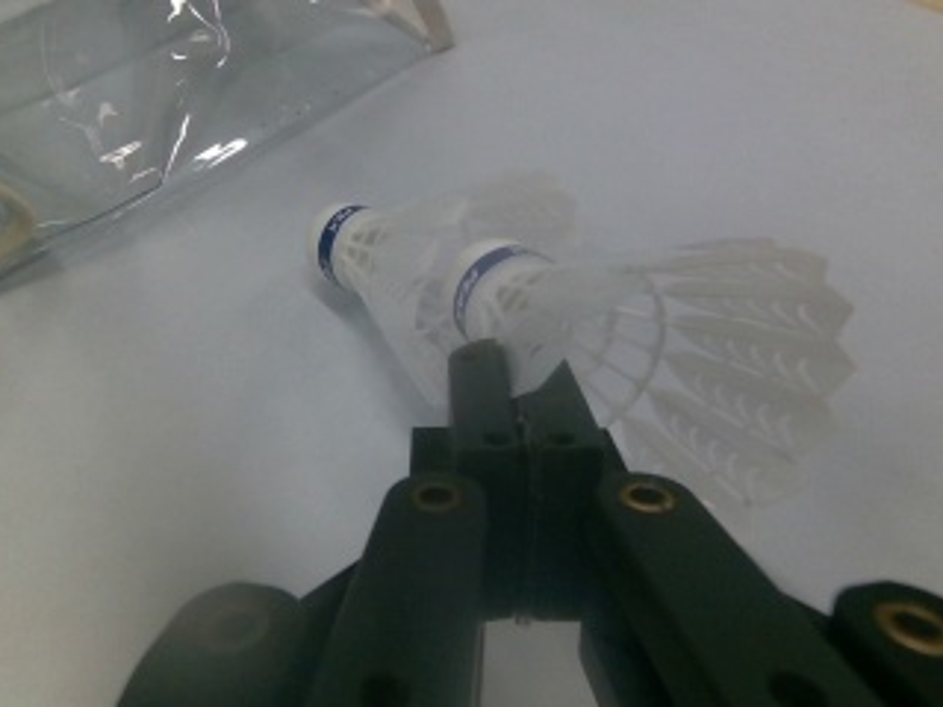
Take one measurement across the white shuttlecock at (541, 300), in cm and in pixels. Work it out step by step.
Physical size ≈ 14.0 cm
Endpoints: (317, 221), (828, 403)
Size in pixels = √((828 − 317)² + (403 − 221)²) = 542 px
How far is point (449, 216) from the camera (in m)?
0.16
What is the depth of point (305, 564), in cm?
15.8
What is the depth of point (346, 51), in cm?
28.2
